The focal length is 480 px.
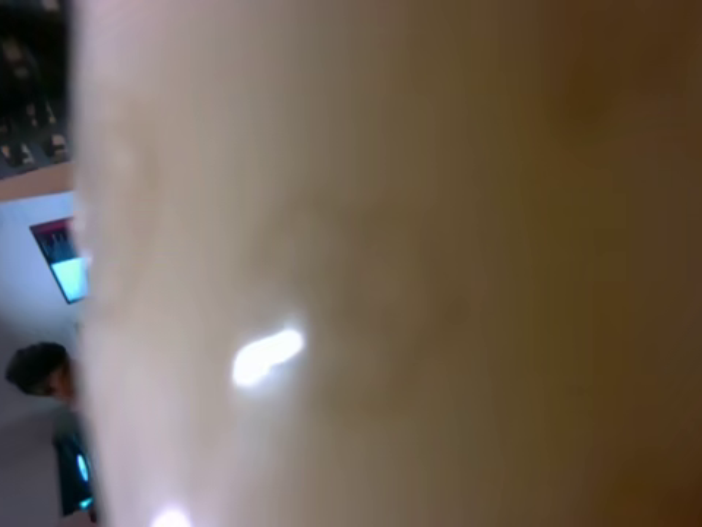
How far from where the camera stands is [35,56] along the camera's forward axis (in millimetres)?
138

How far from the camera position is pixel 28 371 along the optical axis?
5.538ft

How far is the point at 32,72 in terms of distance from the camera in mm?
139

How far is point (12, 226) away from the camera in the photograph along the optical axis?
224.4cm

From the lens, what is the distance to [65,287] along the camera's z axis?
2.382m

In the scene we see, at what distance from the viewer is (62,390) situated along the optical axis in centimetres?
167.3

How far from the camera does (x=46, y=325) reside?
2446mm
